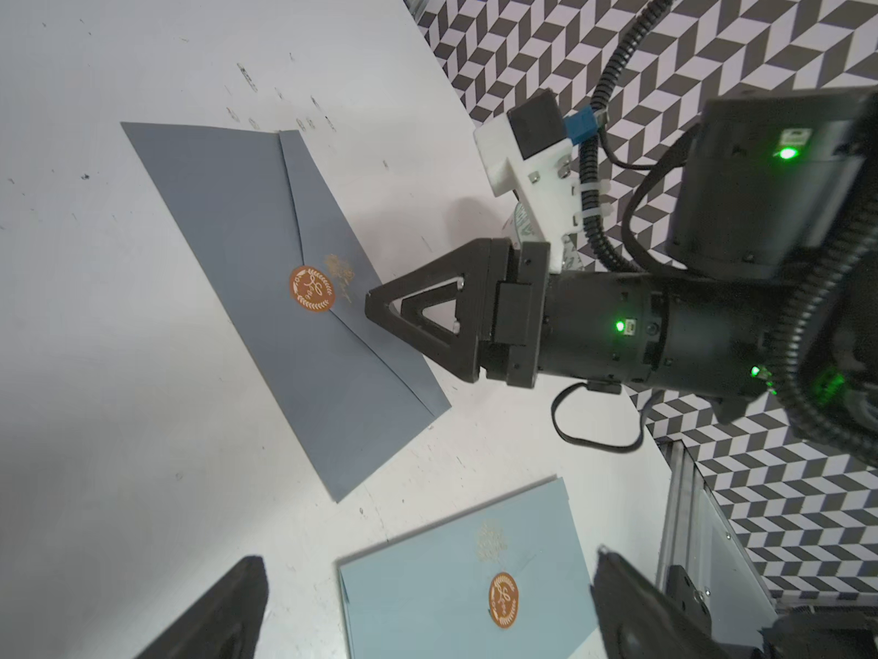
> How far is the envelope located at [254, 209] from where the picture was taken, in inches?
approx. 9.2 in
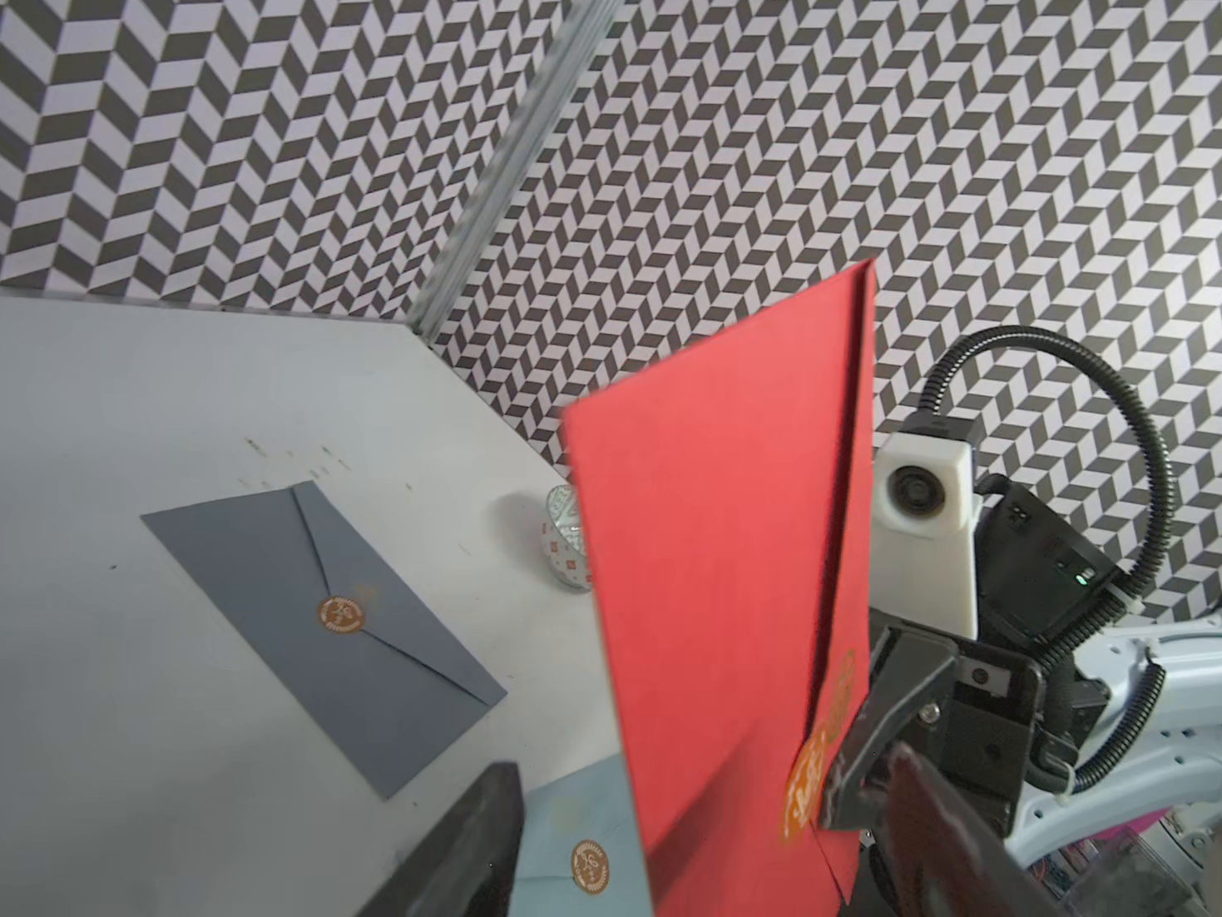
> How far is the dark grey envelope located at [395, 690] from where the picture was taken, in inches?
approx. 14.4 in
